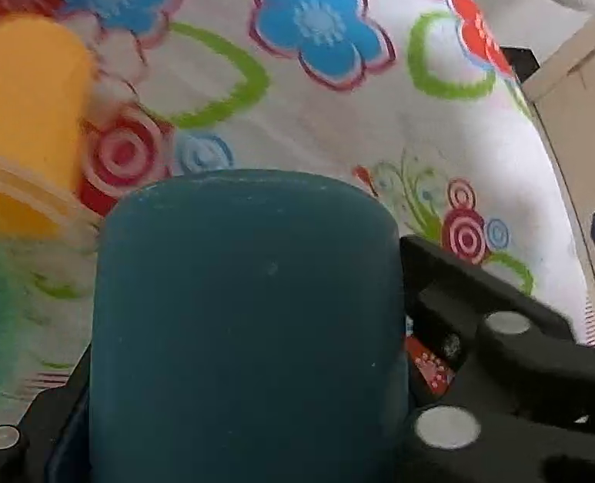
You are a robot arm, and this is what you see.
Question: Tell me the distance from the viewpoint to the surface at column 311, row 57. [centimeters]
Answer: 23.1 cm

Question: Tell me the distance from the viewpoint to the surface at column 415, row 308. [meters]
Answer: 0.091 m

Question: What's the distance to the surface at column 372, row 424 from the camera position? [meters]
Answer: 0.079 m

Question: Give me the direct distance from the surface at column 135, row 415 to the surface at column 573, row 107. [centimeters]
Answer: 139.6 cm

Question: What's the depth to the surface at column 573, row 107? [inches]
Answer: 44.7 in

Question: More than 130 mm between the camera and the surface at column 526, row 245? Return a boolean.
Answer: true

